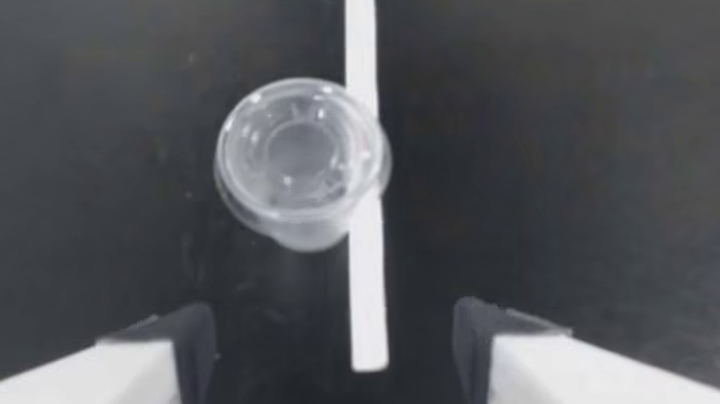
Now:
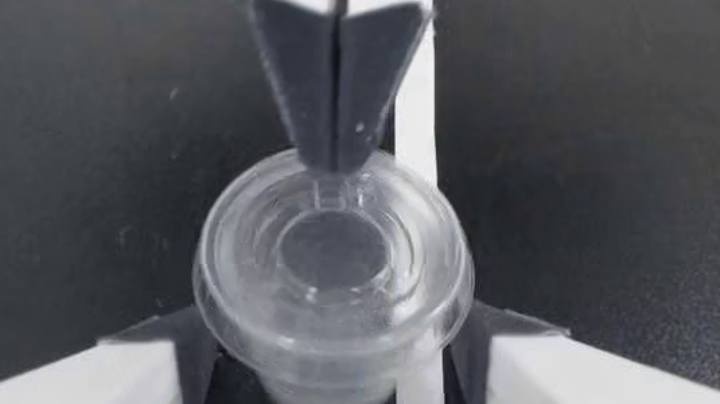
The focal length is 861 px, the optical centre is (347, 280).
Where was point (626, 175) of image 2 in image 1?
[508, 100]
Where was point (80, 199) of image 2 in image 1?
[139, 132]
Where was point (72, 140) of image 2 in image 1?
[131, 94]
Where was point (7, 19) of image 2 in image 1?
[81, 15]
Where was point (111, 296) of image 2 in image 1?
[163, 193]
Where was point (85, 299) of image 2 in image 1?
[146, 195]
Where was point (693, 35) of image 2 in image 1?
[558, 4]
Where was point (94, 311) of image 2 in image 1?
[153, 202]
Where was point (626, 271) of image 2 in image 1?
[505, 162]
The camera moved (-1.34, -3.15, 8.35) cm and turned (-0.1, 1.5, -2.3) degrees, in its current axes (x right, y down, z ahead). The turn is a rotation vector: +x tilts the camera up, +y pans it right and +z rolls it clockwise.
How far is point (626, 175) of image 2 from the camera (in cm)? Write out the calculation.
In image 1: (508, 100)
Lens distortion: small
Without the rotation = (508, 100) rotated by (0.1, -1.5, 2.3) degrees = (492, 105)
Disparity in x = 492 - 626 = -134 px
Pixels from centre = 492 - 347 = 145 px
Depth = (focal length * move right - pixels from centre * move ahead) / disparity = (861 * (-1.34) - 145 * 8.35) / (-134) = (-1153.74 - 1210.75) / (-134) = -2364.49 / (-134) = 17.6 cm
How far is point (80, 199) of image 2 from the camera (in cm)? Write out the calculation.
In image 1: (139, 132)
Lens distortion: small
Without the rotation = (139, 132) rotated by (0.1, -1.5, 2.3) degrees = (121, 121)
Disparity in y = 121 - 199 = -78 px
Pixels from centre = 121 - 280 = -159 px
Depth = (focal length * move down - pixels from centre * move ahead) / disparity = (861 * (-3.15) - (-159) * 8.35) / (-78) = (-2712.15 - (-1327.65)) / (-78) = -1384.5 / (-78) = 17.8 cm
